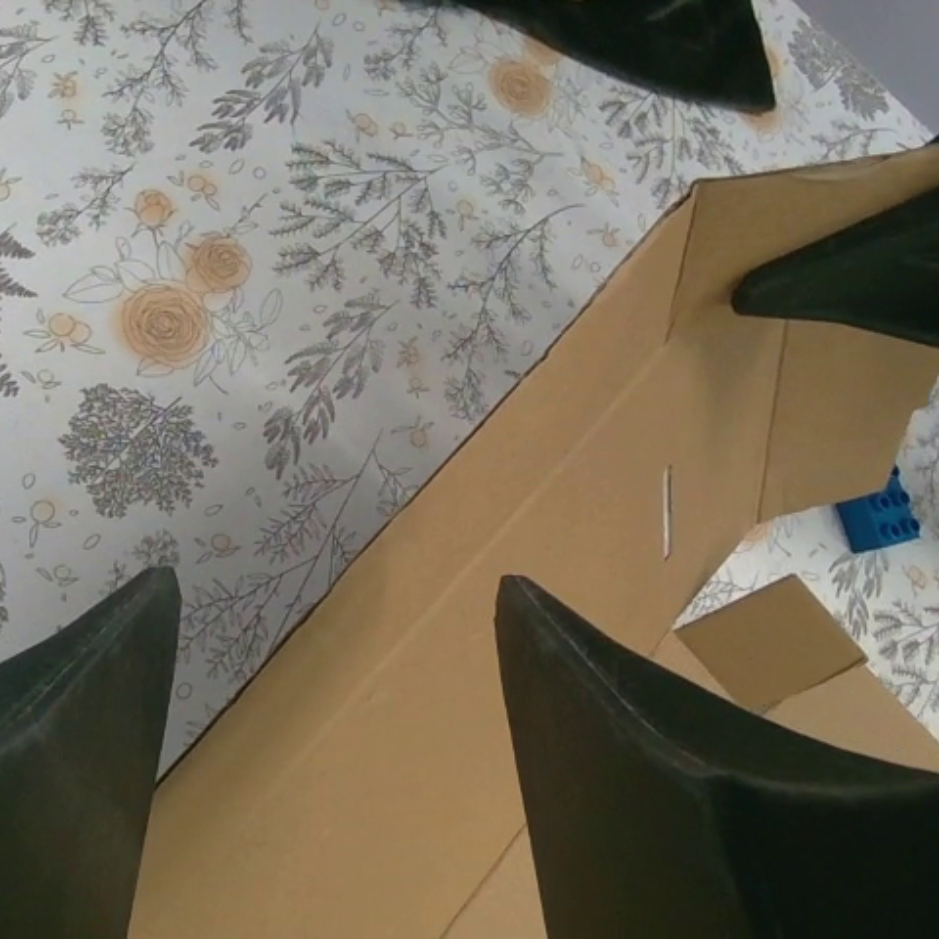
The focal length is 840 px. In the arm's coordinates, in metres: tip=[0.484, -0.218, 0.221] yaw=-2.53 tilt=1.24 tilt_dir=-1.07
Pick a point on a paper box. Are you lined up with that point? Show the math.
Paper box: pixel (697, 421)
Where the gripper would land if it went straight down: (182, 692)
Gap right in the picture: about 0.134 m
Gap up in the picture: about 0.074 m
Picture right, in the arm's axes = (cos(yaw), sin(yaw)) = (cos(-2.53), sin(-2.53)) = (-0.819, -0.574)
Picture up, in the arm's axes = (-sin(yaw), cos(yaw)) = (0.574, -0.819)
Move = gap right * picture right + gap up * picture up = 0.134 * (-0.819, -0.574) + 0.074 * (0.574, -0.819) = (-0.067, -0.138) m
Goal = tip + move = (0.484, -0.218) + (-0.067, -0.138) = (0.417, -0.356) m
Length of the move = sqrt((-0.067)^2 + (-0.138)^2) = 0.153 m
Lined up (within 0.02 m)? 0.153 >= 0.02, so no
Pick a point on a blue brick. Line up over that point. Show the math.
Blue brick: pixel (875, 517)
Where the gripper would land if it went straight down: (182, 692)
Gap right in the picture: about 0.368 m
Gap up in the picture: about 0.105 m
Picture right, in the arm's axes = (cos(yaw), sin(yaw)) = (cos(-2.53), sin(-2.53)) = (-0.819, -0.574)
Picture up, in the arm's axes = (-sin(yaw), cos(yaw)) = (0.574, -0.819)
Move = gap right * picture right + gap up * picture up = 0.368 * (-0.819, -0.574) + 0.105 * (0.574, -0.819) = (-0.241, -0.297) m
Goal = tip + move = (0.484, -0.218) + (-0.241, -0.297) = (0.243, -0.515) m
Length of the move = sqrt((-0.241)^2 + (-0.297)^2) = 0.382 m
Already lined up (within 0.02 m)? 0.382 >= 0.02, so no
